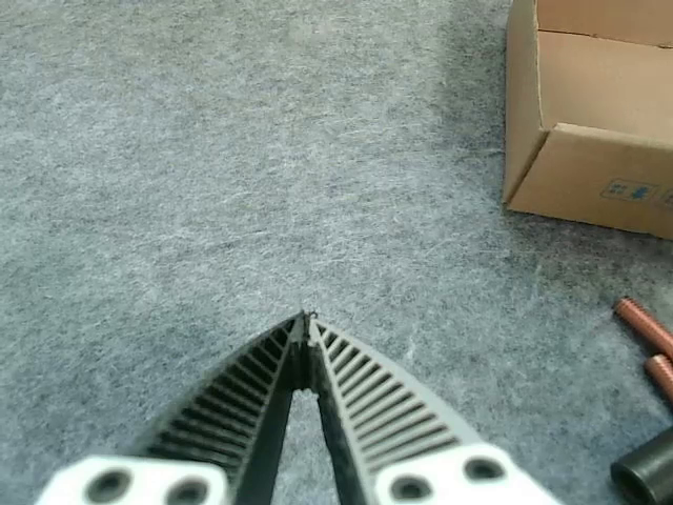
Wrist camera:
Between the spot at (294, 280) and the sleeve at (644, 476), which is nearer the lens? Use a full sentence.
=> Measured from the camera, the closer of the sleeve at (644, 476) and the spot at (294, 280) is the sleeve at (644, 476).
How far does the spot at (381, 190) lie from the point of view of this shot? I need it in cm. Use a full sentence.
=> Along the camera's viewing axis, the spot at (381, 190) is 23.4 cm out.
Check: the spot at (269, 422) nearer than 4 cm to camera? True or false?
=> false
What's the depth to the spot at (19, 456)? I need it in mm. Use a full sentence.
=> The spot at (19, 456) lies at roughly 171 mm from the camera.
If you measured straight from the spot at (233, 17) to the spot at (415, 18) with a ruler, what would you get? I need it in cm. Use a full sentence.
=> Taking depth into account, the spot at (233, 17) and the spot at (415, 18) are 11.8 cm apart.
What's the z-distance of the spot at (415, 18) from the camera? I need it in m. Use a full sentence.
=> The spot at (415, 18) appears at a camera distance of 0.308 m.
